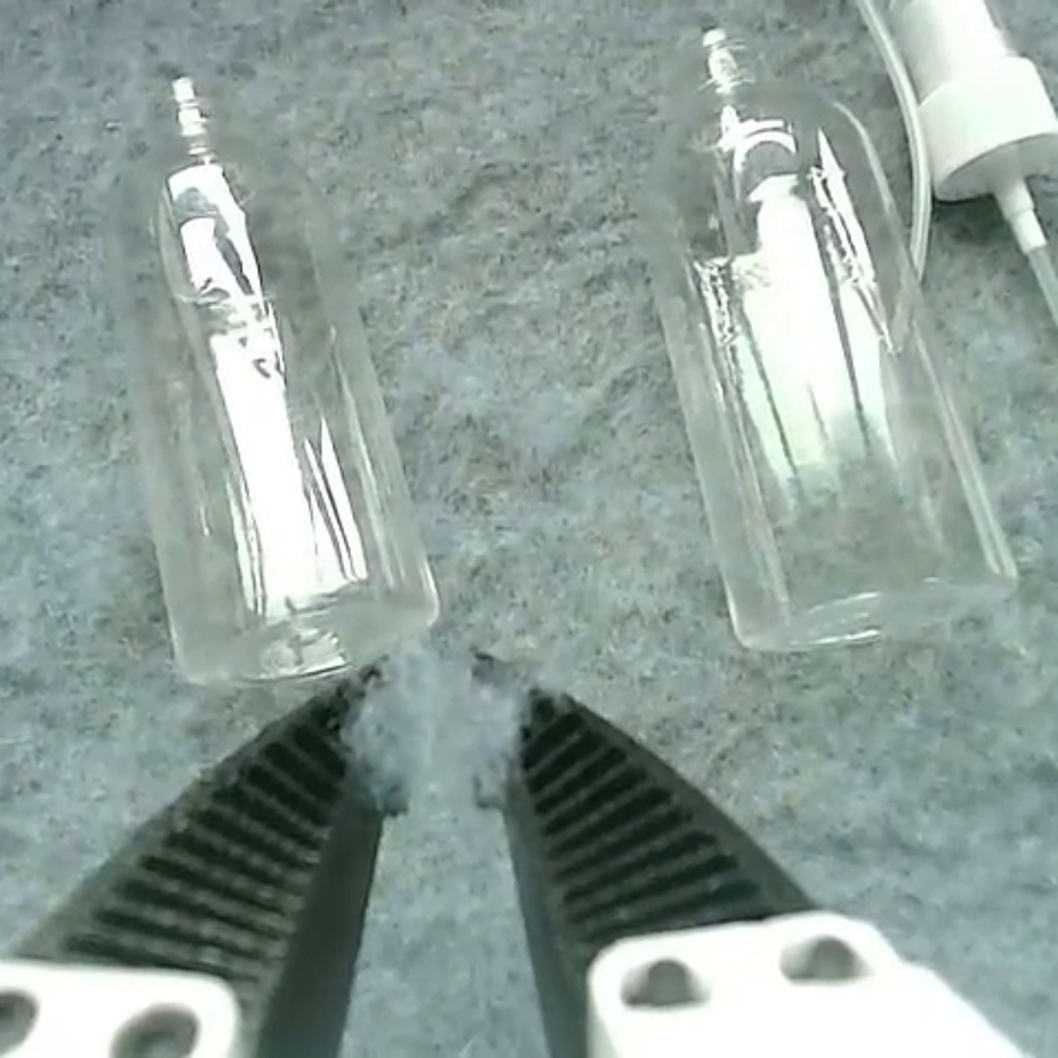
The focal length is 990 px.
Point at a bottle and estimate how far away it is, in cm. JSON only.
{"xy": [851, 523], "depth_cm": 16.5}
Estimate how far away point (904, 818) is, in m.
0.162
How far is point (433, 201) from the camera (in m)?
0.204
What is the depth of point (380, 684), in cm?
12.2
